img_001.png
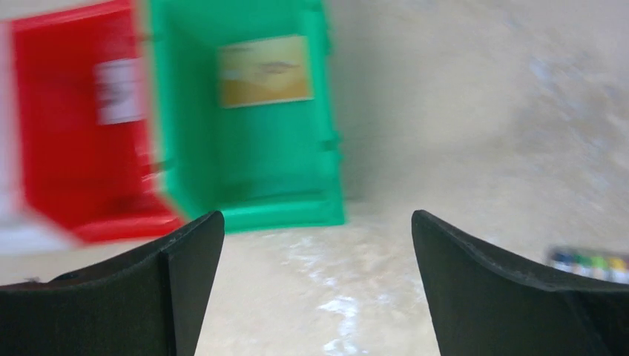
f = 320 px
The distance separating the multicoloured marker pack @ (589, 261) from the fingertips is 23.1 cm.
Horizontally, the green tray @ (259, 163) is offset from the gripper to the left.
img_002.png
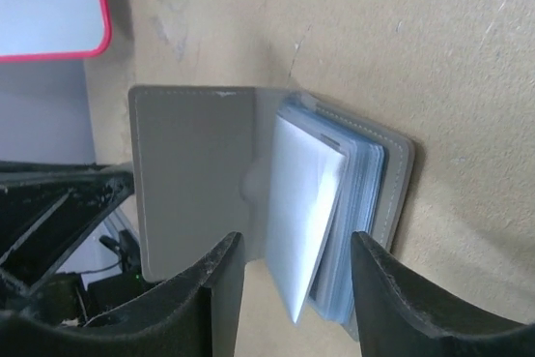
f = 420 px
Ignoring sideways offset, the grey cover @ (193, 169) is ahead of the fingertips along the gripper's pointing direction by 6.5 cm.
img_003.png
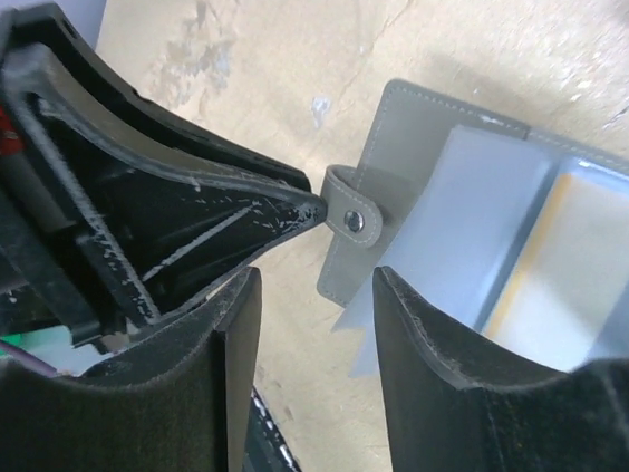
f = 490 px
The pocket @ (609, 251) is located 9.9 cm from the end effector's fingertips.
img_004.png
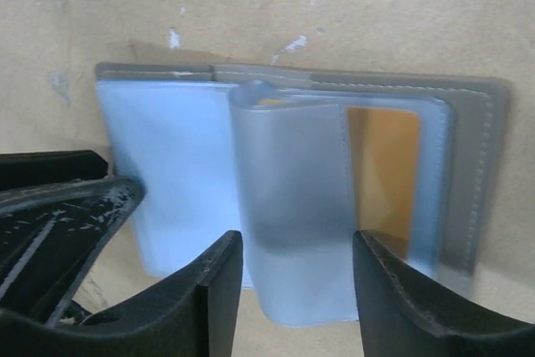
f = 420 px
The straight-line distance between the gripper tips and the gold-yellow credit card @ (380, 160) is 4.0 cm.
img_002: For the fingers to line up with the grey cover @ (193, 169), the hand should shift 5.4 cm to the left.
